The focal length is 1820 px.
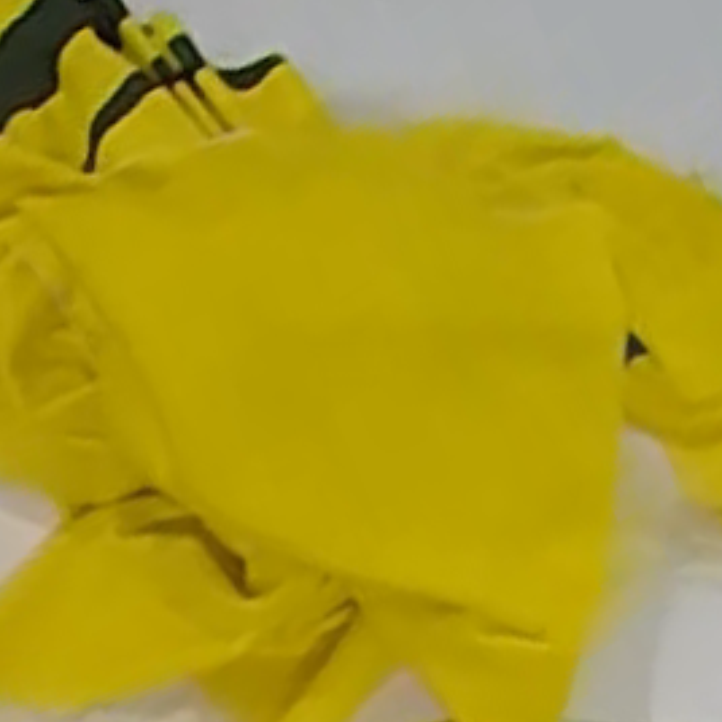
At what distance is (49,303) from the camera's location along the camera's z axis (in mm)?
700

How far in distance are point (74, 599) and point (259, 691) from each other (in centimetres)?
7.9

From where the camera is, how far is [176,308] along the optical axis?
68.0 centimetres

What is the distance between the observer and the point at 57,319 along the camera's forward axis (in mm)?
698

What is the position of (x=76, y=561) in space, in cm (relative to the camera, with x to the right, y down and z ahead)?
(-10.8, 7.6, 68.6)

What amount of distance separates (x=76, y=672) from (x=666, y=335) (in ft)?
0.885

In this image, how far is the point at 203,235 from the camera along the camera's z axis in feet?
2.286

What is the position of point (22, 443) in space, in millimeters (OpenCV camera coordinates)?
(-132, 32, 703)

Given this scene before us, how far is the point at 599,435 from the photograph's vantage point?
0.662m

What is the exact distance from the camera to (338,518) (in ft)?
2.116

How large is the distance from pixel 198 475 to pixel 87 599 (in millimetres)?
63

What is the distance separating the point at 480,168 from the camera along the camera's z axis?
762 mm

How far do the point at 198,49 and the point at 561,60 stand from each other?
200mm

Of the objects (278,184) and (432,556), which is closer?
(432,556)

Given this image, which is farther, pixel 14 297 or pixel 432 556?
pixel 14 297

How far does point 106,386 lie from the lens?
68.5 centimetres

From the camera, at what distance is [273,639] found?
65.1 centimetres

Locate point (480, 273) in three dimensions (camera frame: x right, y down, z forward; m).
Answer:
(0.045, -0.033, 0.691)

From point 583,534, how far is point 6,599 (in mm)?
215

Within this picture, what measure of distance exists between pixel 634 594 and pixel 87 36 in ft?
1.214
